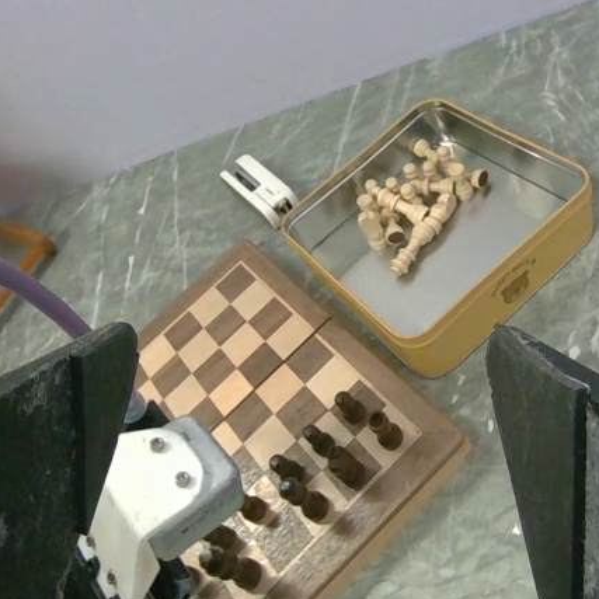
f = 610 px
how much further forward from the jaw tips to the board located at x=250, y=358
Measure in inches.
6.8 inches
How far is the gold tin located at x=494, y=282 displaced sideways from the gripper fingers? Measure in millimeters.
114 millimeters right
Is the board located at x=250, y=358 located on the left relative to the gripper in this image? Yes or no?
yes
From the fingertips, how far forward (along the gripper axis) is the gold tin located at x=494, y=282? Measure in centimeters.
17.7 centimeters
